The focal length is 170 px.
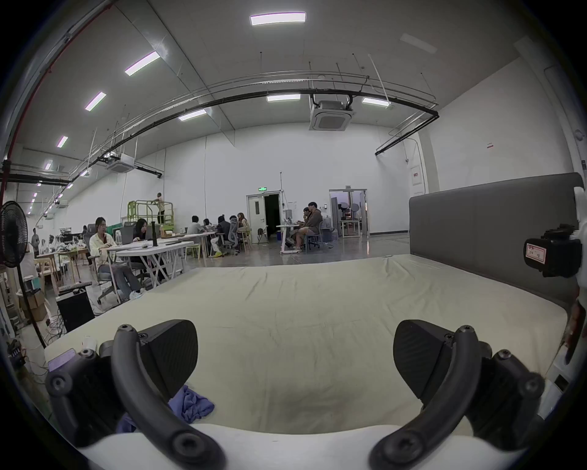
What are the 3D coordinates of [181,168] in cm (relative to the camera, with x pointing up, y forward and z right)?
(315.3, 673.4, -530.2)

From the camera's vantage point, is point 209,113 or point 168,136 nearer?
point 209,113

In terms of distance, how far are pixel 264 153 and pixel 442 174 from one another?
777.7 cm

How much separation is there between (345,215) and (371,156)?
3.042 meters

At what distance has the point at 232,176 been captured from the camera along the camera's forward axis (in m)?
6.873

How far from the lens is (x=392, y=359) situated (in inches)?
12.45

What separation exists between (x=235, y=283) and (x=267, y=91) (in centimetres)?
390.7

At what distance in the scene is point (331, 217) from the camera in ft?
23.202

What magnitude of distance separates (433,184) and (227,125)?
8982mm

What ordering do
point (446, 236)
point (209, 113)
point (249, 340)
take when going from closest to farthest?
point (249, 340) → point (446, 236) → point (209, 113)

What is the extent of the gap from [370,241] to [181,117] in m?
8.172

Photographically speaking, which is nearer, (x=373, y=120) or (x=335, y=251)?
(x=335, y=251)

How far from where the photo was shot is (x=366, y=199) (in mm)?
7047

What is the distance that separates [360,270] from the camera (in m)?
1.081

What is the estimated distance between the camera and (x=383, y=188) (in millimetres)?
6998

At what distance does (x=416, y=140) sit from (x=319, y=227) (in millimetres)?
6462

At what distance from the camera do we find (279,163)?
6.882m

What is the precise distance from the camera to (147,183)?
6.660 meters

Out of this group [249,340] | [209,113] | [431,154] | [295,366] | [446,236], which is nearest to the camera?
[295,366]

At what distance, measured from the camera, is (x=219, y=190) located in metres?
6.895

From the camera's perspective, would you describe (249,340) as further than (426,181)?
No

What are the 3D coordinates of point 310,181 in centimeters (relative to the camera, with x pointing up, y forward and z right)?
(222.1, 697.0, 68.4)

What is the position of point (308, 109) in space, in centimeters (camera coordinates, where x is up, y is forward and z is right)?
(500.2, 573.1, 59.5)
